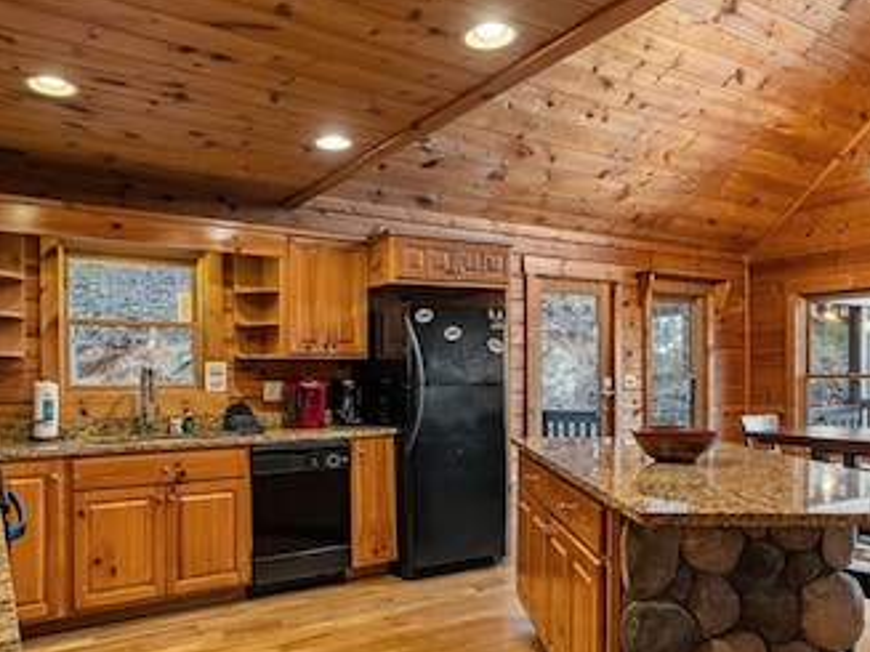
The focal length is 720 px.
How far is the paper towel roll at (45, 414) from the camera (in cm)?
363.5
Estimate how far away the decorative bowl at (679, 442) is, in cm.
254.5
